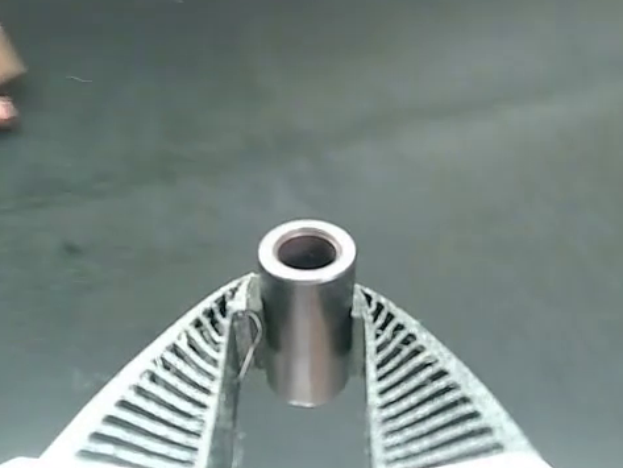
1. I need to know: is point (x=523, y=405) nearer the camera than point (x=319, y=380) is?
Nope.
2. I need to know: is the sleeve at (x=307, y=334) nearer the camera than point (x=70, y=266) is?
Yep.
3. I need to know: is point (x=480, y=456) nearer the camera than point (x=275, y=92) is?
Yep.
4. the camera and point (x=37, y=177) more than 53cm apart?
Nope.
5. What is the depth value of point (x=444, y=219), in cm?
Roughly 36cm.
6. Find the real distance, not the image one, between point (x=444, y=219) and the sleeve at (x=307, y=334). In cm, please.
Roughly 26cm.
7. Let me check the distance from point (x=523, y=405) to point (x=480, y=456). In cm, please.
Roughly 26cm.
